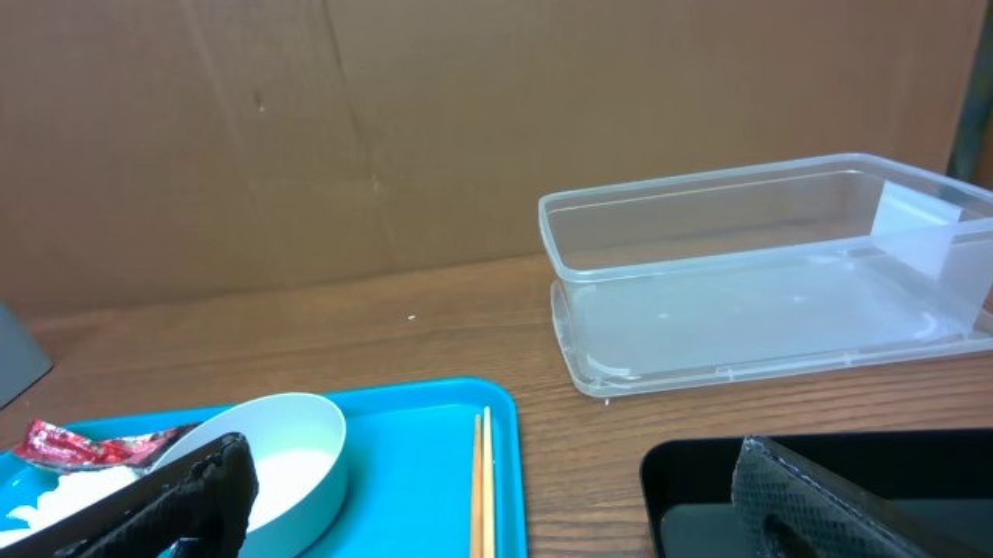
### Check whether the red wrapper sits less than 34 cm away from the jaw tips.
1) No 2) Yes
1)

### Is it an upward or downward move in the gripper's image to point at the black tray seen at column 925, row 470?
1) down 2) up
1)

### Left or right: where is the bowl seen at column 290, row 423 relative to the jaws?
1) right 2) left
2)

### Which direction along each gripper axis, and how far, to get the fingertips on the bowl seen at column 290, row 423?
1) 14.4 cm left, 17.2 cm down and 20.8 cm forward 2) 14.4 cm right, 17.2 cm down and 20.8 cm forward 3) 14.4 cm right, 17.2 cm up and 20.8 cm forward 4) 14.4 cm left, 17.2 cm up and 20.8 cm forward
1)

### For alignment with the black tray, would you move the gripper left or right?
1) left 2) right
2)

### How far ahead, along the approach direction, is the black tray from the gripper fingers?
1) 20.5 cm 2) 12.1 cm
2)

